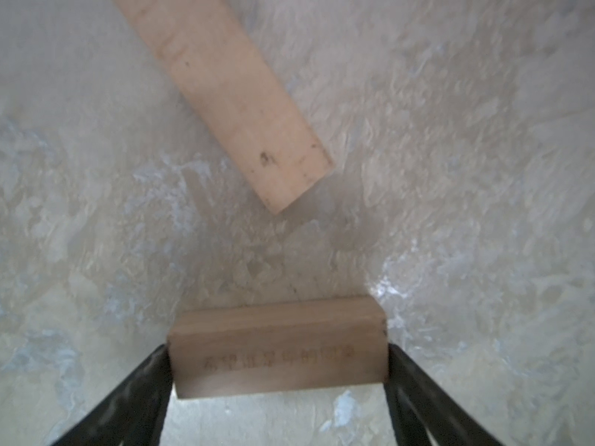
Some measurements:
Query: Which object has the greater depth, the point at (438, 394) or the point at (470, 209)?
Result: the point at (470, 209)
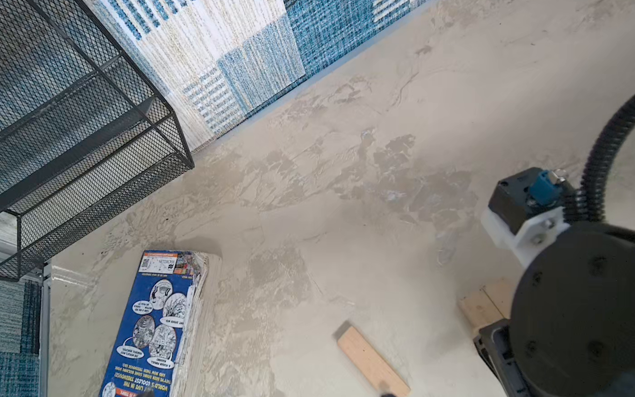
Query: Which object has the greater depth, the point at (246, 167) or the point at (191, 377)?
Result: the point at (246, 167)
